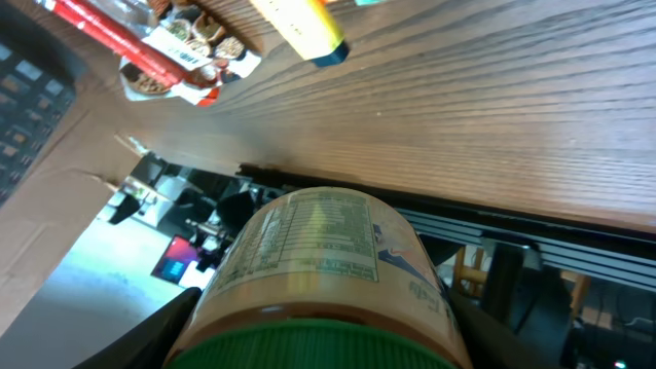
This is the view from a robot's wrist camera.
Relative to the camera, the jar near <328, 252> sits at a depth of 7.1 cm.
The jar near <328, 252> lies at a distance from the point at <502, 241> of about 27.8 cm.
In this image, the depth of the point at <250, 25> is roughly 21.9 cm.
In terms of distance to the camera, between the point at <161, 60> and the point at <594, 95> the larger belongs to the point at <161, 60>.
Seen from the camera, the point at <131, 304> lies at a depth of 385.4 cm.
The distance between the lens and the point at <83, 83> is 54.5 cm.
